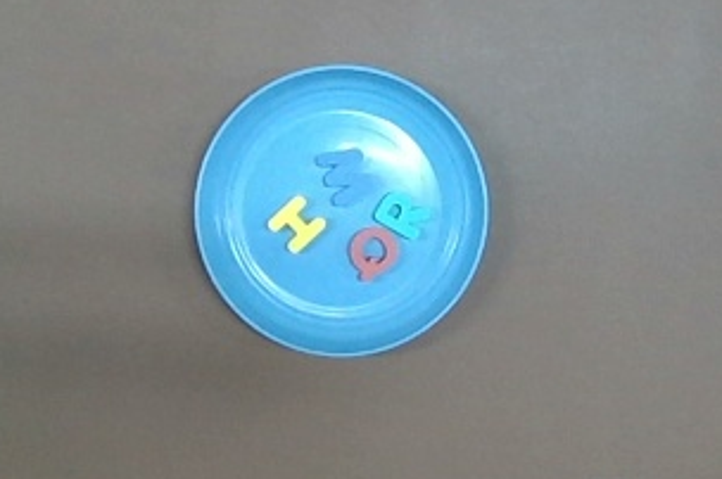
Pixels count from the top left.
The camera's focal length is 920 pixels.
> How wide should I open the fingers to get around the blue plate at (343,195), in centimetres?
19.8 centimetres.
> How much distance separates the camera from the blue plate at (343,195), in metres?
0.639 metres.
